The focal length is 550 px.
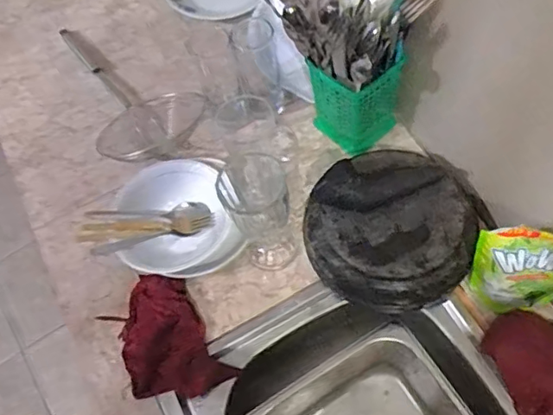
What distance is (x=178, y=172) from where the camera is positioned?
31.32 inches

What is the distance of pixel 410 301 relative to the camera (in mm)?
697

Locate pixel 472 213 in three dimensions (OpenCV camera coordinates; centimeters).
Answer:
(25.4, 0.8, 69.7)

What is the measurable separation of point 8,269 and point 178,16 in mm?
1113

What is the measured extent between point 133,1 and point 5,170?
1.071 m

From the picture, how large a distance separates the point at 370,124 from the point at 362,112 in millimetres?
45

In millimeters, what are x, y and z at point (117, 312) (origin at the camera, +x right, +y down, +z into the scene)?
(-217, 144, 767)

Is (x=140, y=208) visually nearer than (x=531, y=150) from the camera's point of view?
No

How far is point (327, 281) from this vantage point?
28.64 inches

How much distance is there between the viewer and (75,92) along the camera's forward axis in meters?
0.968

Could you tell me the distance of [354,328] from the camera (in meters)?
0.801

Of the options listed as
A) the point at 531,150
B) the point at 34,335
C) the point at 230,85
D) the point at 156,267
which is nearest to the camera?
the point at 531,150

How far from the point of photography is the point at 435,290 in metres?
0.689

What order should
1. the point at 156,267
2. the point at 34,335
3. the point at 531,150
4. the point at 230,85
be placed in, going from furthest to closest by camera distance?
the point at 34,335
the point at 230,85
the point at 156,267
the point at 531,150

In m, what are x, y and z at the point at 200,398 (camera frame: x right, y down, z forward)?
(-0.095, 0.242, 0.702)

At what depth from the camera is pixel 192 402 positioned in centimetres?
69.9

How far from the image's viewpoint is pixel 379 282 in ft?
2.277

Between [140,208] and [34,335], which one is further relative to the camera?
[34,335]

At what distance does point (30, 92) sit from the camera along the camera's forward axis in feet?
3.204

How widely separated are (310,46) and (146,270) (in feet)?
1.190

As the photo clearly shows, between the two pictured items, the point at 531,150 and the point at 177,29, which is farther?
the point at 177,29

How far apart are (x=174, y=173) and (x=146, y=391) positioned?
29.6 cm

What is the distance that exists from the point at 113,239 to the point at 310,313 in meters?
0.282
